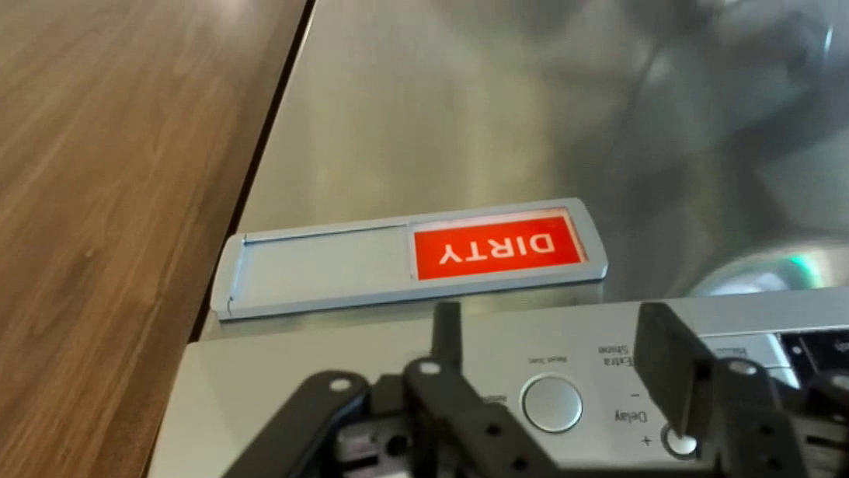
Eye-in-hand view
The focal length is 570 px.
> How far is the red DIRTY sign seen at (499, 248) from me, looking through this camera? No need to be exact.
The red DIRTY sign seen at (499, 248) sits about 27 cm away.
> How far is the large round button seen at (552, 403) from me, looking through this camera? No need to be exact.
The large round button seen at (552, 403) sits about 20 cm away.
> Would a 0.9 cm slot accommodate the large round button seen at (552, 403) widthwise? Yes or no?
No.
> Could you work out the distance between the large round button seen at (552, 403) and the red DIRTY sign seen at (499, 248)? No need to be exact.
Around 9 cm, point to point.
